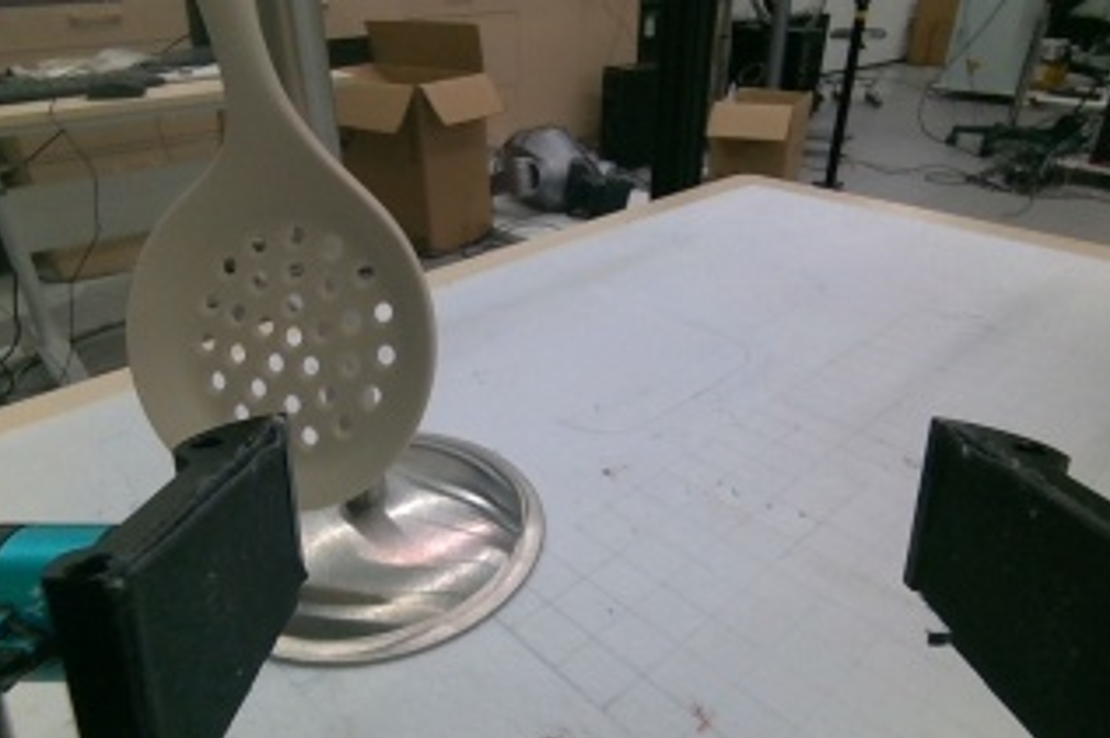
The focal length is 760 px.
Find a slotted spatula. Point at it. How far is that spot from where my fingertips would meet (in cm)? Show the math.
Where the fingertips would meet: at (594, 470), depth ≈ 11.4 cm
Slotted spatula: at (278, 306), depth ≈ 22.4 cm
Ahead = object depth − fingertip depth = 22.4 − 11.4 = 11.0 cm
Right of the fingertips ≈ -8.4 cm
Down from the fingertips ≈ -4.1 cm
Straight-line distance = √(ahead² + right² + down²) = √(11.0² + (-8.4)² + (-4.1)²) = 14.4 cm
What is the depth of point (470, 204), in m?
2.485
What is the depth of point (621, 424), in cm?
39.7
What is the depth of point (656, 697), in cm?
25.3
